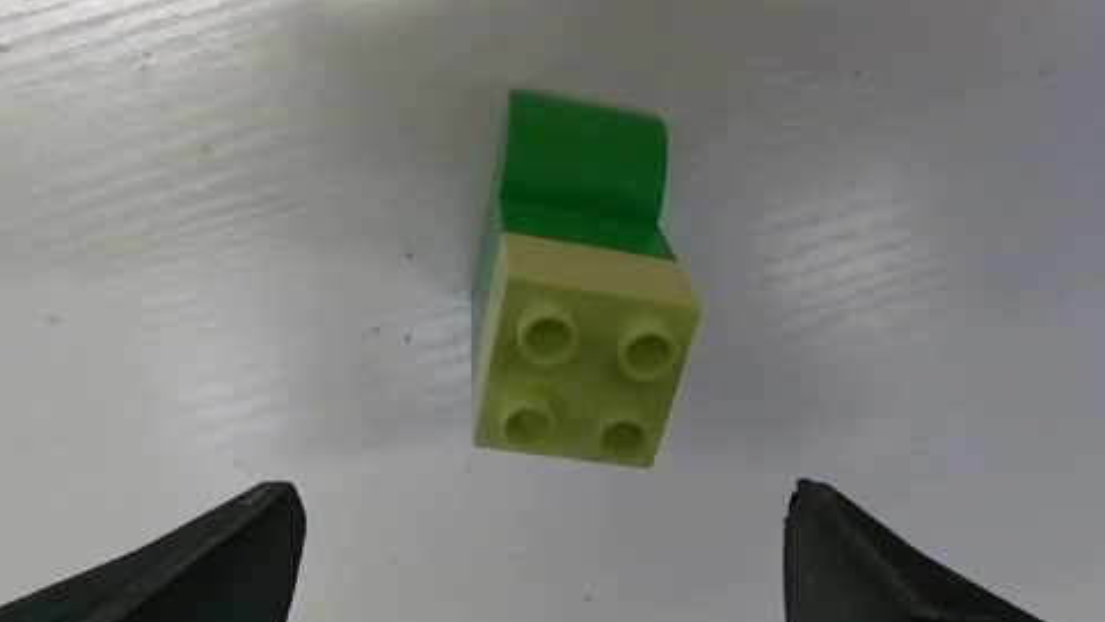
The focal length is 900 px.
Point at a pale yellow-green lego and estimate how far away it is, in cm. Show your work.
Location: (586, 325)
Edge pixels: (567, 455), (602, 250)
Span in pixels = √((602 - 567)² + (455 - 250)²) = 208 px
Actual span ≈ 3.4 cm
Depth = focal length · actual span / span in pixels = 900 · 3.4 / 208 = 14.7 cm
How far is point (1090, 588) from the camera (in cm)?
25.9
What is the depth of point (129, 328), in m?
0.20
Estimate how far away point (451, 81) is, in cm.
17.4
